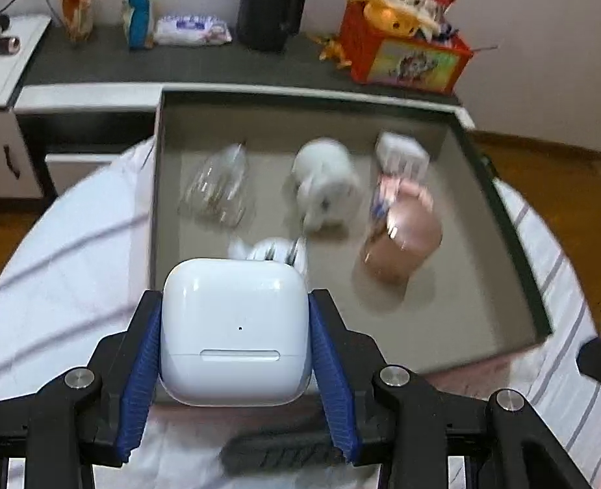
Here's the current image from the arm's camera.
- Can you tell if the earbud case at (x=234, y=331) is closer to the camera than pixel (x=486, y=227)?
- yes
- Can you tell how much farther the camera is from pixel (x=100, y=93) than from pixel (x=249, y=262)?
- 0.626 metres
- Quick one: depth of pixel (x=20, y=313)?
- 0.219 metres
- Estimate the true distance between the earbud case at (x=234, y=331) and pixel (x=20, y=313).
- 0.207 metres
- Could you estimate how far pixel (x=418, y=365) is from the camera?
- 0.277 metres
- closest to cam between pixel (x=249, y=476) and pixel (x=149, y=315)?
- pixel (x=149, y=315)
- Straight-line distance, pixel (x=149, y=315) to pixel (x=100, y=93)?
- 0.824 metres
